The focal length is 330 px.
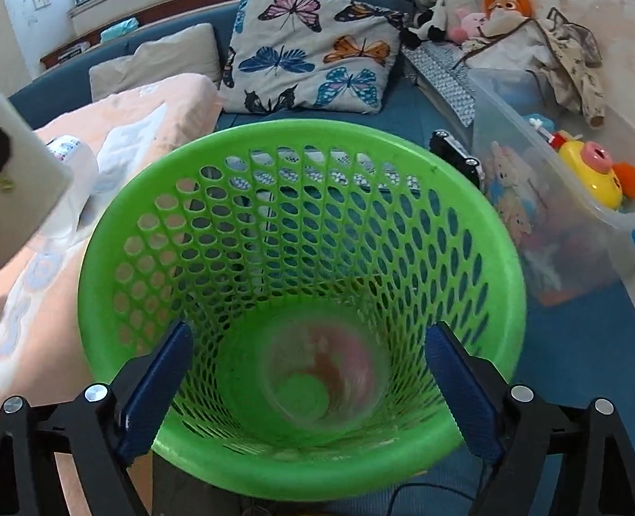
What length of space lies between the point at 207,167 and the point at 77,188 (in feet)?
0.427

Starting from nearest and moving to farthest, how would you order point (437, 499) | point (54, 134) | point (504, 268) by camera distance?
point (504, 268) < point (437, 499) < point (54, 134)

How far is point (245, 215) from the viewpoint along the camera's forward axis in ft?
0.922

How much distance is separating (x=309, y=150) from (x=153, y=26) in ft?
4.147

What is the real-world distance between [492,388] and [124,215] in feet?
0.710

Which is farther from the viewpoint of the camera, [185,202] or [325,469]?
[185,202]

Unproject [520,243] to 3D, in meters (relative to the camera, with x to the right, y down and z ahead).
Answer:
(0.350, -0.020, 0.487)

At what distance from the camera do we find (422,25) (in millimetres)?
859

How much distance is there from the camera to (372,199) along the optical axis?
0.281m

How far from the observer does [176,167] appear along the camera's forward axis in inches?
8.71

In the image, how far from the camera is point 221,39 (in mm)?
968

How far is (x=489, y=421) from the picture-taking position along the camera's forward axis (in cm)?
6.5

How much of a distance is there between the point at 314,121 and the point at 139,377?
24.0 cm

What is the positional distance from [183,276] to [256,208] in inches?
3.42

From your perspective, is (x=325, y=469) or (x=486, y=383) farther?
(x=325, y=469)

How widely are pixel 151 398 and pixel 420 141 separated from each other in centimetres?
85.5

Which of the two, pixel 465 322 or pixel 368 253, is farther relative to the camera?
pixel 368 253

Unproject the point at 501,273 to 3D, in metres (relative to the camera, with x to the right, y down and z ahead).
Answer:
(0.114, 0.011, 0.181)

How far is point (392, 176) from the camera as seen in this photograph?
26.1cm

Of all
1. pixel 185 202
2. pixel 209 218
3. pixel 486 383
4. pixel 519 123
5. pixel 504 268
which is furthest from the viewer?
pixel 519 123

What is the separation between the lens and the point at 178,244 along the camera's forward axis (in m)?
0.240

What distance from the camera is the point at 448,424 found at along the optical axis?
11.6 cm

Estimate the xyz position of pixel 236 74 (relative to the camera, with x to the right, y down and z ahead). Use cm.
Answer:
(-27.0, -61.3, 94.9)
